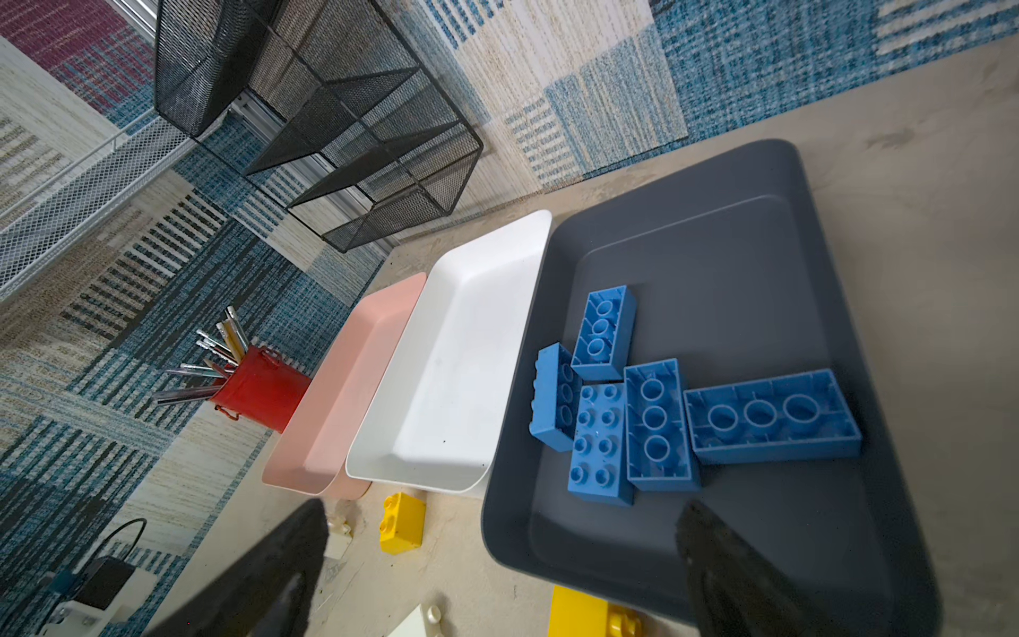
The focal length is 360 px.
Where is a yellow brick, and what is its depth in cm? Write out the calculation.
Location: (401, 529)
Opposite edges: (382, 521), (423, 526)
Span in the image = sqrt((423 - 382)**2 + (526 - 521)**2) = 41 px
Real span ~ 3.3 cm
Depth = focal length * real span / span in the image = 360 * 3.3 / 41 = 29.0 cm
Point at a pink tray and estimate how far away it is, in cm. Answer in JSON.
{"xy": [305, 467], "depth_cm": 46.2}
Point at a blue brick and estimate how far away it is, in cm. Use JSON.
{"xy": [773, 419], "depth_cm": 17.3}
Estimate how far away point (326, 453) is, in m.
0.45
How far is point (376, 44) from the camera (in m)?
0.46
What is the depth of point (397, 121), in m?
0.54
